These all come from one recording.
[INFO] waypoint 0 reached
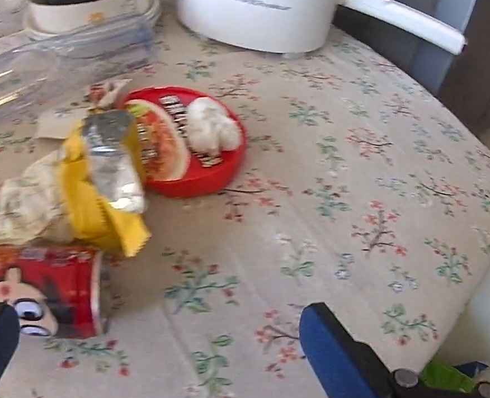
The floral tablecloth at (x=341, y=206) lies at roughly 27.3 cm from the camera.
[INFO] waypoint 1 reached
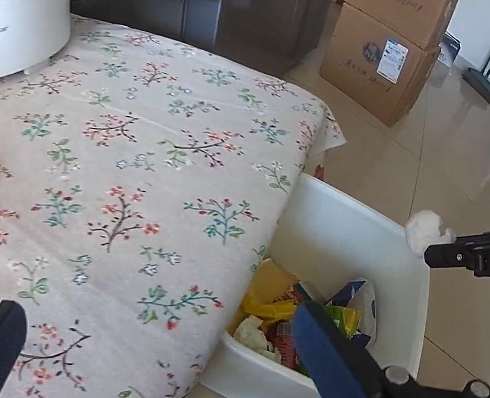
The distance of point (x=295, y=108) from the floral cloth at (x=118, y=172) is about 22.6 cm.
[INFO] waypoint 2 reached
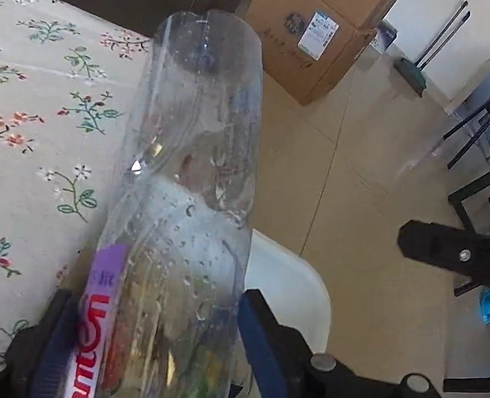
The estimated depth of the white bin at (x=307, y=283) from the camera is 29.7 cm.
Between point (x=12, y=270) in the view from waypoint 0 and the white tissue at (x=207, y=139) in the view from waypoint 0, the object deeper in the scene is the white tissue at (x=207, y=139) in the view from waypoint 0.
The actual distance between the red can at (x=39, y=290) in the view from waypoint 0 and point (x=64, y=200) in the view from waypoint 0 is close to 6.3 cm.
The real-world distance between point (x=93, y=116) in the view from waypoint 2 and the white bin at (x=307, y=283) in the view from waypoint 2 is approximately 22.1 cm.
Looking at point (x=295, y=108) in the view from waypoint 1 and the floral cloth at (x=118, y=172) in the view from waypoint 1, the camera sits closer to the floral cloth at (x=118, y=172) in the view from waypoint 1.
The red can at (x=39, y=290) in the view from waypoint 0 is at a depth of 13.8 cm.
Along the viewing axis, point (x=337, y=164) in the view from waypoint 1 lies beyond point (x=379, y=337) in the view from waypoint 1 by 49.1 cm.
